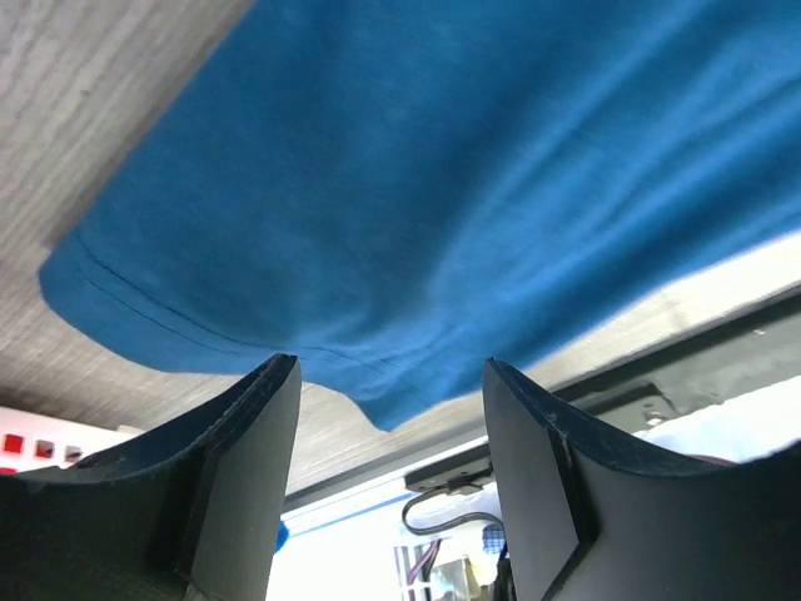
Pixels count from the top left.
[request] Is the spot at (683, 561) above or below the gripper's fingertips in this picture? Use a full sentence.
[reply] The spot at (683, 561) appears below the gripper's fingertips in the picture.
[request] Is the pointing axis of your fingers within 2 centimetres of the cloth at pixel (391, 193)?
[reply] No
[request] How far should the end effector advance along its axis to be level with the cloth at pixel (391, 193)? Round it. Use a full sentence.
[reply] Depth-wise, along the approach, the cloth at pixel (391, 193) lies in front of the fingers by 3 centimetres.
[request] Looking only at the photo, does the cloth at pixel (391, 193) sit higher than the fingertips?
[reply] Yes.
